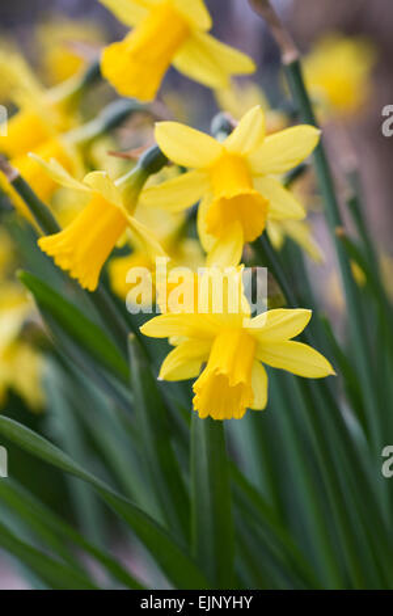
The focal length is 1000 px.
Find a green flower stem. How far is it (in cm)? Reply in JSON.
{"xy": [211, 502], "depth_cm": 27.6}
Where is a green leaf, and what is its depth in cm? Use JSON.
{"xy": [159, 442], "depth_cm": 28.7}
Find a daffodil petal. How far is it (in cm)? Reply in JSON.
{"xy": [211, 60], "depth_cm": 32.9}
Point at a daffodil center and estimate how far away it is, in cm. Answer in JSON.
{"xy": [227, 376], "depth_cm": 24.9}
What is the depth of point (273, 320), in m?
0.243
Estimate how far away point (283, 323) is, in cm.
24.2
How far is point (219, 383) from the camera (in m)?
0.249
